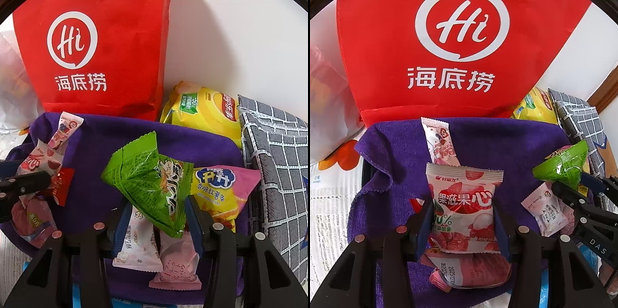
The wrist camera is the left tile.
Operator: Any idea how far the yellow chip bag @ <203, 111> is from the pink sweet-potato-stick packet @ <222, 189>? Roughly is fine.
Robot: ~13 centimeters.
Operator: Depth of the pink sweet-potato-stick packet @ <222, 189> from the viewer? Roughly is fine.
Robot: ~11 centimeters.
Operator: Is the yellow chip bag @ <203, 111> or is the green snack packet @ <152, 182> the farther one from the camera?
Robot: The yellow chip bag.
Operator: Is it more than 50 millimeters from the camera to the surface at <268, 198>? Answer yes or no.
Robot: Yes.
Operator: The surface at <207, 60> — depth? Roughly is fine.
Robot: ~21 centimeters.
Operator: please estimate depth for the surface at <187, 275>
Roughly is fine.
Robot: ~10 centimeters.
